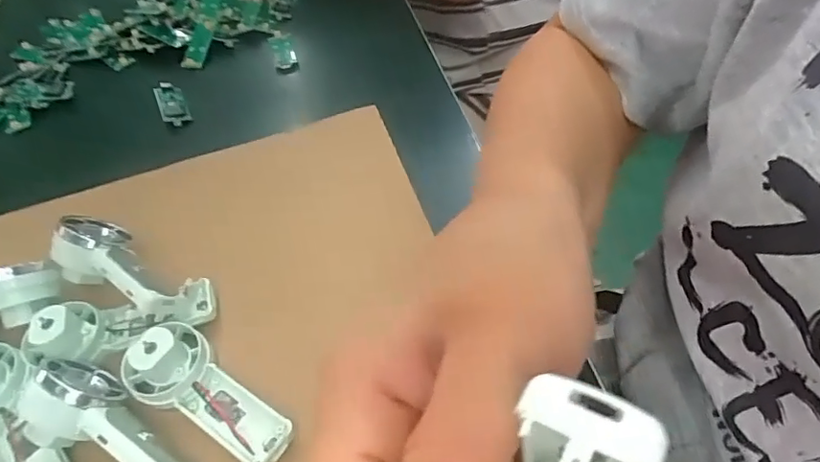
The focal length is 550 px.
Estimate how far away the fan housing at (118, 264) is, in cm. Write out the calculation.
Edge pixels: (52, 235), (216, 314)
Actual size ~ 9.8 cm
Size in the image = sqrt((216 - 52)**2 + (314 - 235)**2) = 182 px
Distance = focal length * actual size / size in the image = 550 * 9.8 / 182 = 29.6 cm
